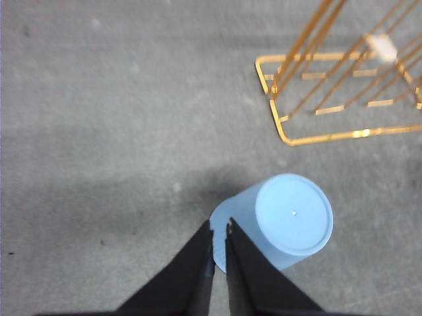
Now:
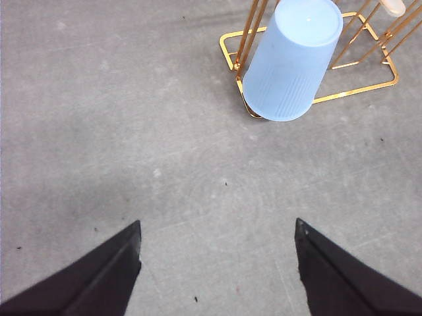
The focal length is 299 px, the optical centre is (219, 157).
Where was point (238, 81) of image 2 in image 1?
[272, 104]
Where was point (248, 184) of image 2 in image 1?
hidden
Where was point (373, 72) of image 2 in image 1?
[406, 114]
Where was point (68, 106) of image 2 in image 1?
[90, 104]
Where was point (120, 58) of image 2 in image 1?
[151, 63]
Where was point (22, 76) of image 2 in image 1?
[46, 66]
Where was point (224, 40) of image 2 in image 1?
[260, 62]
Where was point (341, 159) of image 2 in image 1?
[373, 198]
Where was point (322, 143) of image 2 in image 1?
[353, 179]
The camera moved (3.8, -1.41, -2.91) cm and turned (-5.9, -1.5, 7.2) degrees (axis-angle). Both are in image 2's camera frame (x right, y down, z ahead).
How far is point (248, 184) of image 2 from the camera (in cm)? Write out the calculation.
Same point in image 1: hidden, so can't triangulate
Depth by eye ≈ 35.3 cm
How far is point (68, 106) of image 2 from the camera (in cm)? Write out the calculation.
Same point in image 1: (90, 104)
Lens distortion: small
Corrected for the turn = (90, 104) rotated by (5.9, 1.5, -7.2) degrees = (89, 89)
Parallax in x = 89 - 68 = 21 px
Pixels from centre = 89 - 219 = -130 px
Depth = (focal length × move right - pixels from centre × move ahead) / parallax = (299 × 3.8 - (-130) × (-2.91)) / 21 = (1136.2 - 378.3) / 21 = 757.9 / 21 = 36.1 cm
